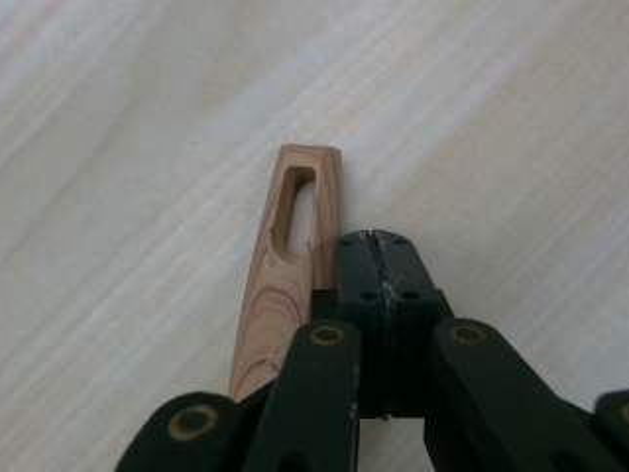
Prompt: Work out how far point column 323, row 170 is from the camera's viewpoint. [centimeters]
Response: 14.2cm

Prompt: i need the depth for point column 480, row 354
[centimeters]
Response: 6.7cm

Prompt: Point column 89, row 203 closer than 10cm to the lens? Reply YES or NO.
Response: NO

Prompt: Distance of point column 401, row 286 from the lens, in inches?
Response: 3.5in

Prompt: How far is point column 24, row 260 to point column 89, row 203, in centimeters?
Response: 3.3cm

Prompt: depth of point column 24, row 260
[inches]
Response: 6.6in

